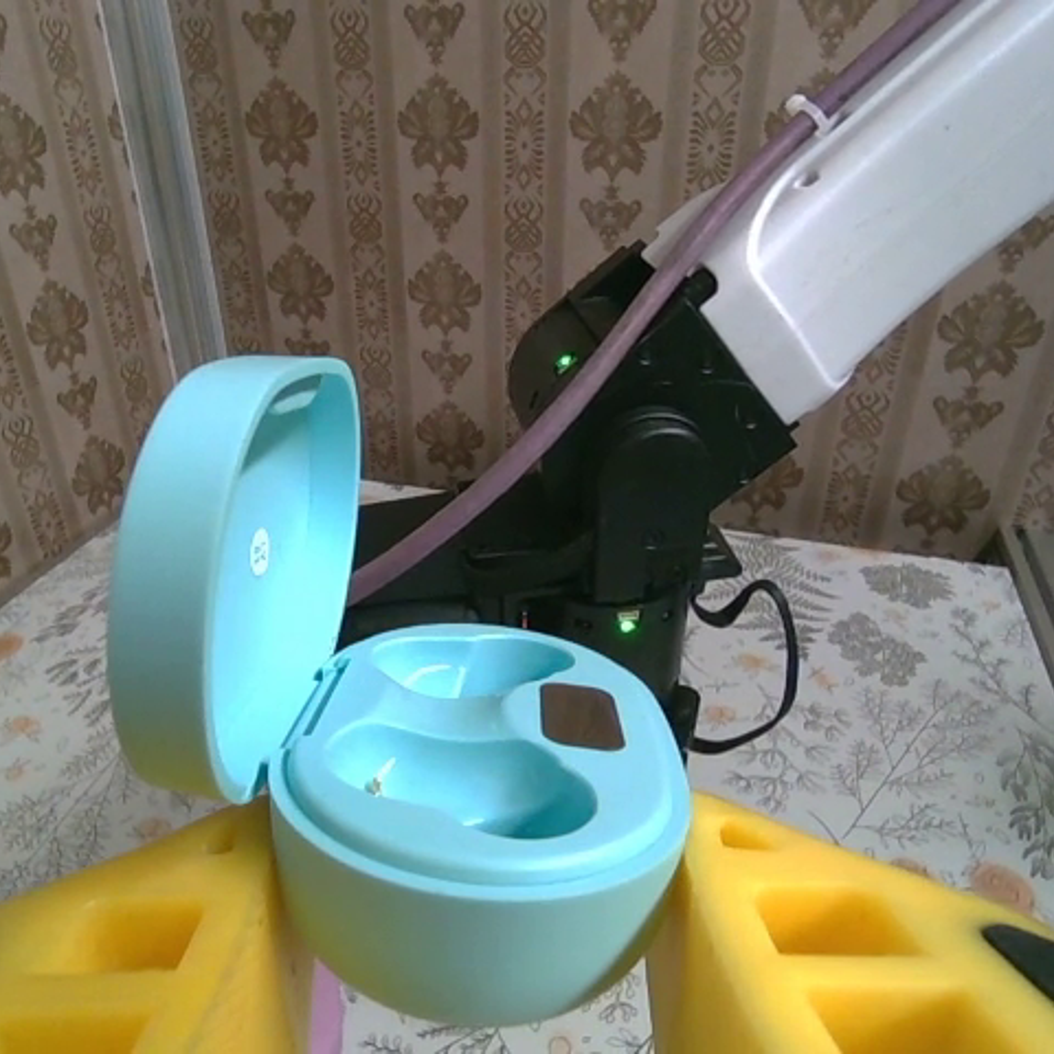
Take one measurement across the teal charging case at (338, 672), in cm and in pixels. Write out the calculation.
Physical span ~ 5.8 cm
Endpoints: (138, 459), (620, 973)
Span in pixels = sqrt((620 - 138)**2 + (973 - 459)**2) = 705 px
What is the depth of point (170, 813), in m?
0.458
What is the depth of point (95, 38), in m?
0.686
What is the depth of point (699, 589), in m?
0.286
